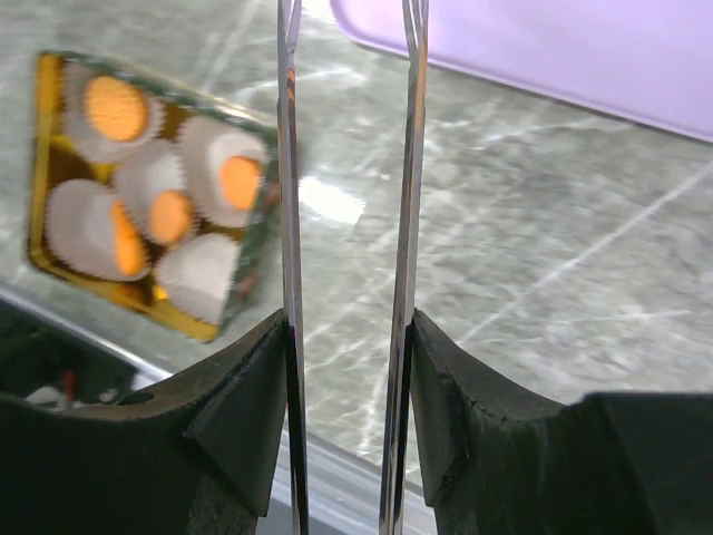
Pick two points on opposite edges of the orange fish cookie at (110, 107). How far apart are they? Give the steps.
Real size ≈ 5.3 cm
Endpoints: (84, 94), (146, 125)
Apparent size = √((146 - 84)² + (125 - 94)²) = 69 px
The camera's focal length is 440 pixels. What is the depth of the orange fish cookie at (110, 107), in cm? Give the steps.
Depth = focal length · real size / apparent size = 440 · 5.3 / 69 = 33.8 cm
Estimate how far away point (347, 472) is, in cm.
43.2
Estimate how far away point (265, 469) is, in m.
0.109
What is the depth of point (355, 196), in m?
0.335
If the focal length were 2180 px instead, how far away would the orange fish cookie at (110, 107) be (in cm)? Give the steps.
Depth = focal length · real size / apparent size = 2180 · 5.3 / 69 = 167.4 cm
